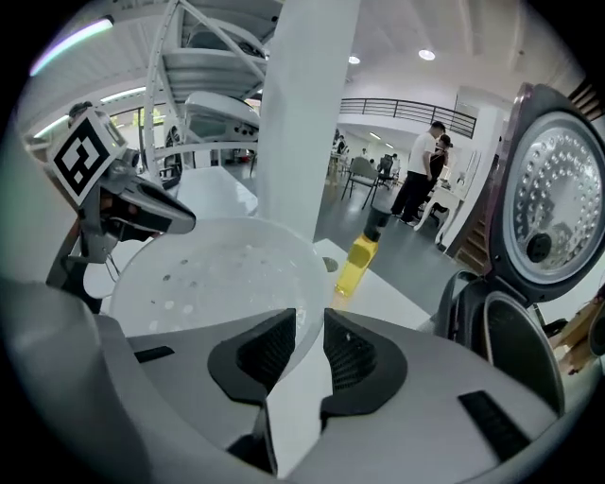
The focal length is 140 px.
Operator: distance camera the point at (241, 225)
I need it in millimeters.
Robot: I'd say 184 millimeters.
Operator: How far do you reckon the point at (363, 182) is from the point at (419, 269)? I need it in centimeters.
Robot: About 153.6 centimeters apart.
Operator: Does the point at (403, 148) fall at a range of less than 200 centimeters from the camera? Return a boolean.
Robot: False
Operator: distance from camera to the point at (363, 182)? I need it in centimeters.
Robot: Close to 213.0 centimeters.
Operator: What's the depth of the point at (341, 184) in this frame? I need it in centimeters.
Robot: Close to 307.6 centimeters.
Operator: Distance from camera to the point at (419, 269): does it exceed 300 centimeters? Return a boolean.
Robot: False
